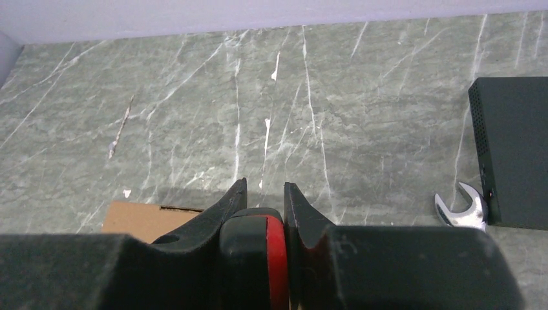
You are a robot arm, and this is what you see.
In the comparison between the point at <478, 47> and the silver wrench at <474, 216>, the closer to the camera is the silver wrench at <474, 216>.
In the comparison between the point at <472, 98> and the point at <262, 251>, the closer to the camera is the point at <262, 251>.
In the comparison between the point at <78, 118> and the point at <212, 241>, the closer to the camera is the point at <212, 241>.
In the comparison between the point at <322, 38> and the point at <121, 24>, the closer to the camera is the point at <322, 38>.
